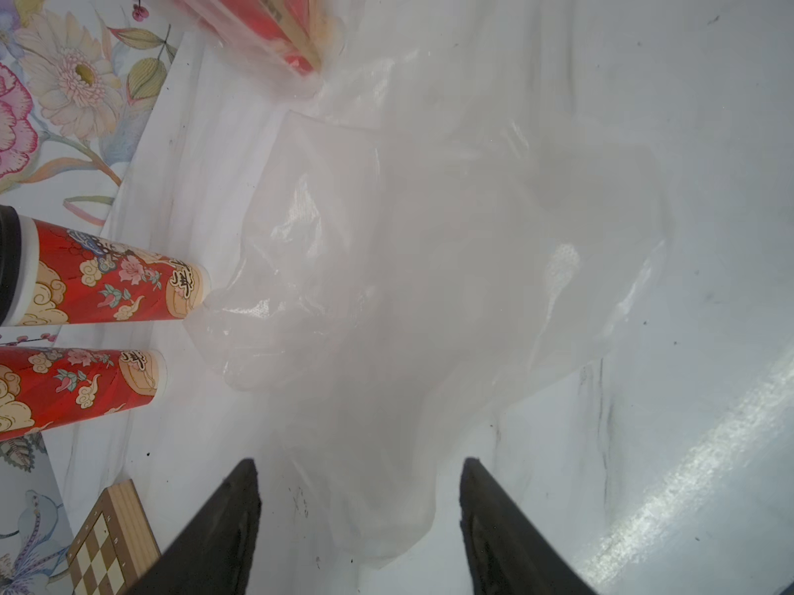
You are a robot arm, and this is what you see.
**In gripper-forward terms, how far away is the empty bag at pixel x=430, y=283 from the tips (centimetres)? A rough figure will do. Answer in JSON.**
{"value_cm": 16}

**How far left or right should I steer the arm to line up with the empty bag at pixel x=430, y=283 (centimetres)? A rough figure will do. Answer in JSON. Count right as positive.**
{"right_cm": 5}

